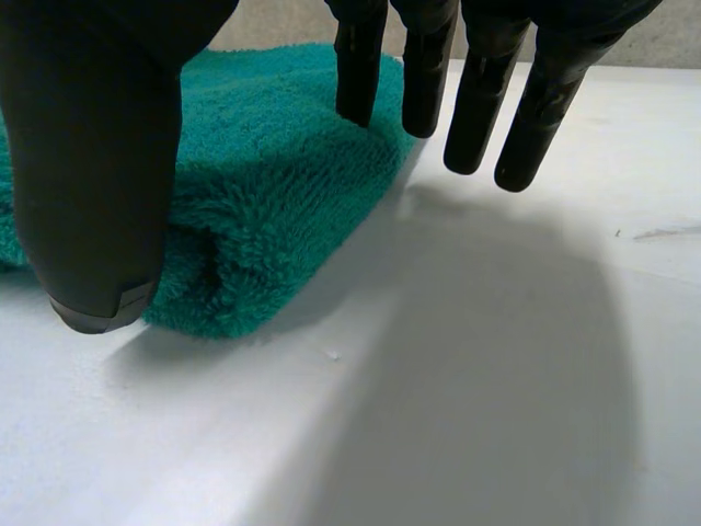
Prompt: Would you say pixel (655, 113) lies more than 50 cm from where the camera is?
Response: No

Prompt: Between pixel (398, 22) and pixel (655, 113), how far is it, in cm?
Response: 45.8

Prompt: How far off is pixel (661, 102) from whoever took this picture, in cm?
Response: 34.0

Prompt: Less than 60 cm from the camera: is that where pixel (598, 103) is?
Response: Yes

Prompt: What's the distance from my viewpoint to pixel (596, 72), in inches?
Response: 19.2

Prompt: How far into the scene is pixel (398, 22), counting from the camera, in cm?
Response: 65.7

